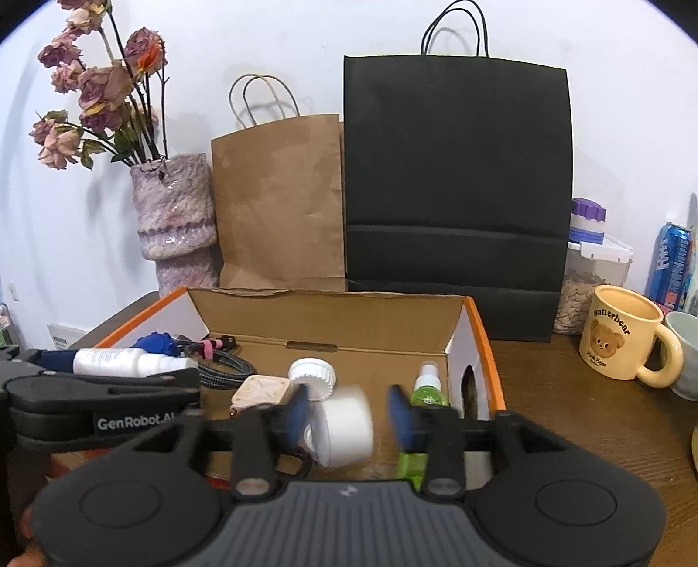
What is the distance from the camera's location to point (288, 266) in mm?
428

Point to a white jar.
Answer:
[345, 432]

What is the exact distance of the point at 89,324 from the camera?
2.420 ft

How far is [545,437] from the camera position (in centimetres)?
7.1

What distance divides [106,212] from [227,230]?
39.6cm

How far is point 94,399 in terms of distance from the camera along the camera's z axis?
9.1 cm

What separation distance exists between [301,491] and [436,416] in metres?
0.050

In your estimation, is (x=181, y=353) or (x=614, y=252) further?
(x=614, y=252)

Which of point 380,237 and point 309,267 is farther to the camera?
point 309,267

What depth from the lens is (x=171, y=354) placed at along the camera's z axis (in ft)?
0.785

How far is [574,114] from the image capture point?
315 millimetres

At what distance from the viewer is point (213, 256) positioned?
489mm

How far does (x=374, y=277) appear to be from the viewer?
369 millimetres

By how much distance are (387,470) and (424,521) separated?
0.180 m

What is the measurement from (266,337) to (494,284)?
27.1 centimetres

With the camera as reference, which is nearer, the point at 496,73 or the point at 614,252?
the point at 496,73

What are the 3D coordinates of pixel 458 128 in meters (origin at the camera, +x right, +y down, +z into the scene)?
(0.111, -0.193, 0.283)

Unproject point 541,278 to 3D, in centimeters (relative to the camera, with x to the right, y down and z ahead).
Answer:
(21.6, -4.1, 32.1)
